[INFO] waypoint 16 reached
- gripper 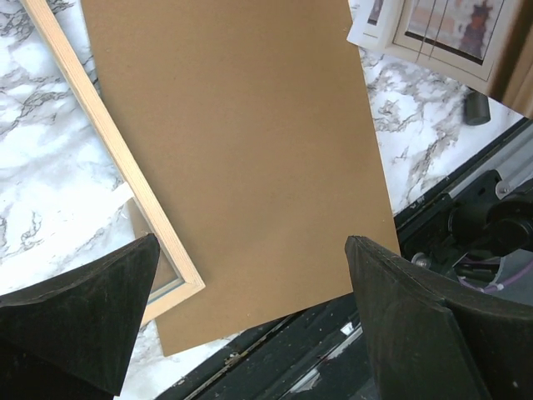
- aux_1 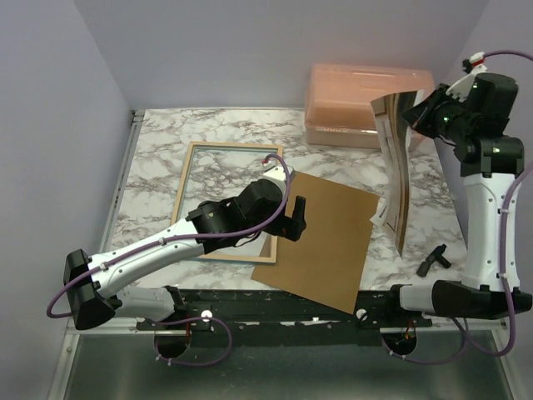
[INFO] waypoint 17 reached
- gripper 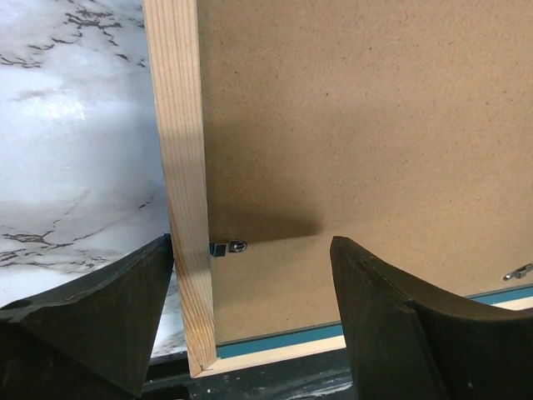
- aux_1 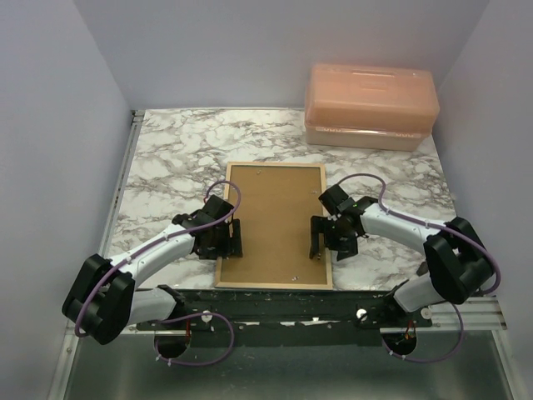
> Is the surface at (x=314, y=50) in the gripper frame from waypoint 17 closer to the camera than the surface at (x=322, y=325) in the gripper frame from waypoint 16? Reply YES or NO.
YES.
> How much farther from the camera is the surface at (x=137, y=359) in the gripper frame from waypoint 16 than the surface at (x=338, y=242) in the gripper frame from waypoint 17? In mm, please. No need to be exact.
186 millimetres.
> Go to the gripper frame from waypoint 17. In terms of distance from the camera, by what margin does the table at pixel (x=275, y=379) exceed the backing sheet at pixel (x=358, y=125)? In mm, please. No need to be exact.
Roughly 113 millimetres.
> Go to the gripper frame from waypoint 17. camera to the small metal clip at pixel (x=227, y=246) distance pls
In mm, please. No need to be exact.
Roughly 156 millimetres.
